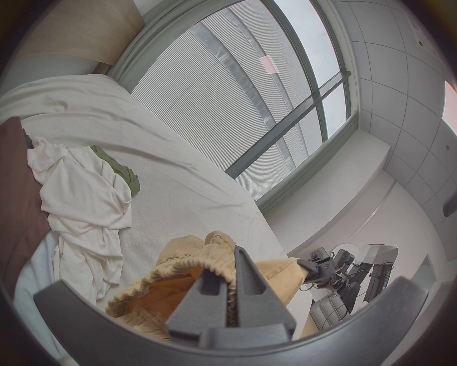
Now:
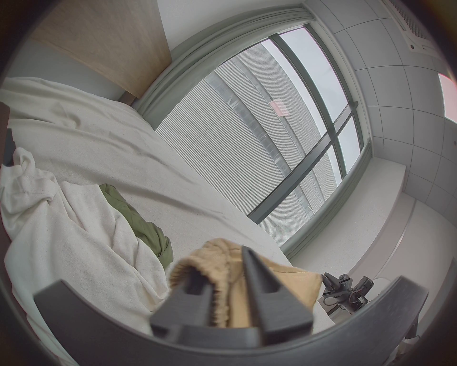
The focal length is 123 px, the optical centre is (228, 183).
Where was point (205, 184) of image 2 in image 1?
[180, 141]
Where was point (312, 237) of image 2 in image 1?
[287, 195]
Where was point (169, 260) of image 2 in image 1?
[135, 188]
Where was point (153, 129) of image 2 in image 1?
[129, 92]
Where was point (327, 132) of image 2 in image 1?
[311, 95]
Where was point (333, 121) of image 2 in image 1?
[320, 85]
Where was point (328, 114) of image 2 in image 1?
[315, 79]
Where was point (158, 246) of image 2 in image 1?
[128, 178]
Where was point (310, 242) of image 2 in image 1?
[285, 199]
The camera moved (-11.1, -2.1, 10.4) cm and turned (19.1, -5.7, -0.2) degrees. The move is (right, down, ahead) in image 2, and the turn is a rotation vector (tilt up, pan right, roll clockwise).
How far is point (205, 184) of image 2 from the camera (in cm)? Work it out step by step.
In image 1: (180, 141)
Lens distortion: small
Corrected for the turn = (180, 141) rotated by (-19.1, 5.7, 0.2) degrees = (196, 184)
Shift in x = 196 - 205 = -9 px, too small to triangulate
Depth by eye ~ 86.9 cm
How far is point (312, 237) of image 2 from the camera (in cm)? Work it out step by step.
In image 1: (287, 195)
Lens distortion: too large to triangulate
Depth by eye ~ 156.0 cm
